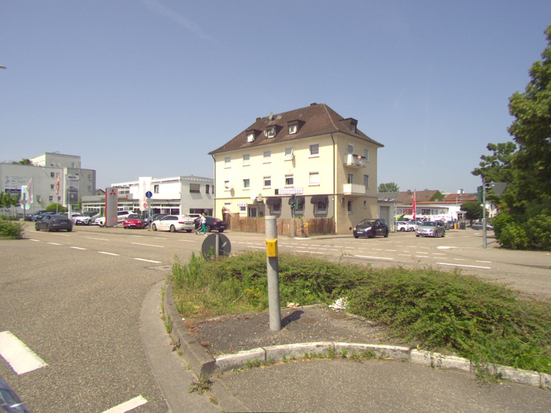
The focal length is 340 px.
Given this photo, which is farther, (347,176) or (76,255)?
(347,176)

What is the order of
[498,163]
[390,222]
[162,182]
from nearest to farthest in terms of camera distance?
[498,163] < [390,222] < [162,182]

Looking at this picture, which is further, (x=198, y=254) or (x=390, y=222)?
(x=390, y=222)

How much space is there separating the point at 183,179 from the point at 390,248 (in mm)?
37357

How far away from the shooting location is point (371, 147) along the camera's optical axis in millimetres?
39057

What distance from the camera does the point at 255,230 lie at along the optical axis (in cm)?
3316

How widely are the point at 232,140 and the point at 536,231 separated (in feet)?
118

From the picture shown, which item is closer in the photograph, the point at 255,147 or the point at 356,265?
the point at 356,265

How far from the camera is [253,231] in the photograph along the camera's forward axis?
109 feet

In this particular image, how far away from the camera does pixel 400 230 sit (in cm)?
5032

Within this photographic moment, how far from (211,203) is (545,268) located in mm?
47052

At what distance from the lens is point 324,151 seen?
112ft

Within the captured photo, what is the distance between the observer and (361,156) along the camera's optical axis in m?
37.3

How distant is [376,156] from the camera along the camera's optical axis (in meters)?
40.1

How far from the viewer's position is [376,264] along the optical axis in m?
11.6

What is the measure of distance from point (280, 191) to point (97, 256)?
27000mm

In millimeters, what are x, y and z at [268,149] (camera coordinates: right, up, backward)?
(-844, 6323, -39049)

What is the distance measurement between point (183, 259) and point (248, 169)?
1182 inches

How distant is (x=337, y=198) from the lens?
33.4 m

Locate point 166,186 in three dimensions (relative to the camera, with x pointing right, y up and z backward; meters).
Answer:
(-16.81, 3.05, -52.45)

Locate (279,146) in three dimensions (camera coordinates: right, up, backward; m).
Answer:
(0.47, 6.40, -37.94)

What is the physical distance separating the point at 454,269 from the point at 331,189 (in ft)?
75.8

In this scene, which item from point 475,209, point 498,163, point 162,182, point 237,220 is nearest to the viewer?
point 237,220
